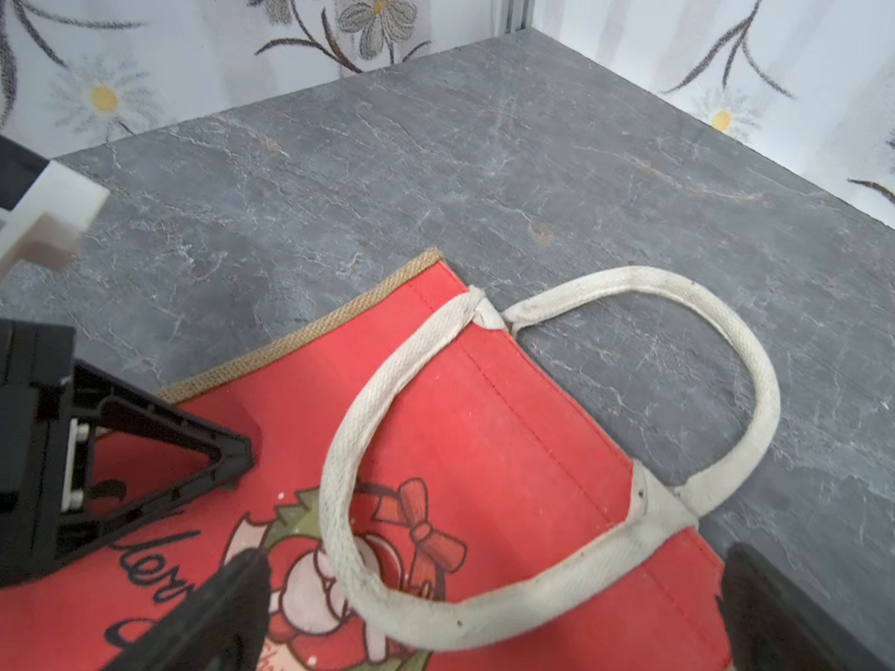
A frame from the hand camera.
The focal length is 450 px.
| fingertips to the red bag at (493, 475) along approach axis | 105mm |
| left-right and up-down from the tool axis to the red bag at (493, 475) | right by 1mm / down by 74mm |
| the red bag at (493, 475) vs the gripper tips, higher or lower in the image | higher |
